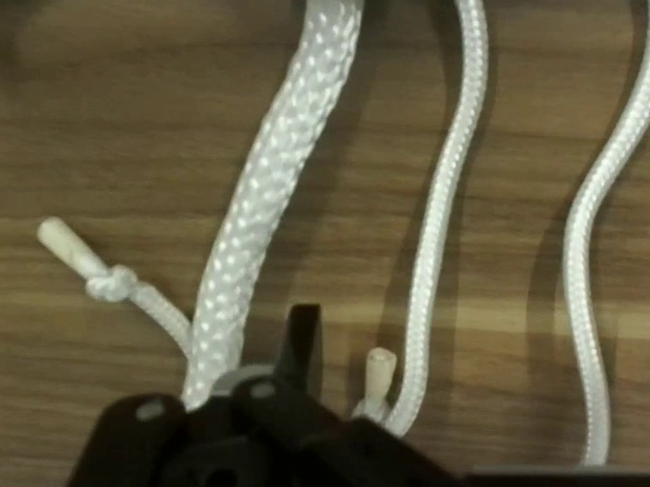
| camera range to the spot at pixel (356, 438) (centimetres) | 9.4 |
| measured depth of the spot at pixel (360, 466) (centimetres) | 8.7 |
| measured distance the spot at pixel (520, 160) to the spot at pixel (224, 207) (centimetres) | 8.1 |
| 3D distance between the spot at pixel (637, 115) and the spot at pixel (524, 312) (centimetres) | 6.0 |
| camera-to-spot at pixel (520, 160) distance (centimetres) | 16.3 |
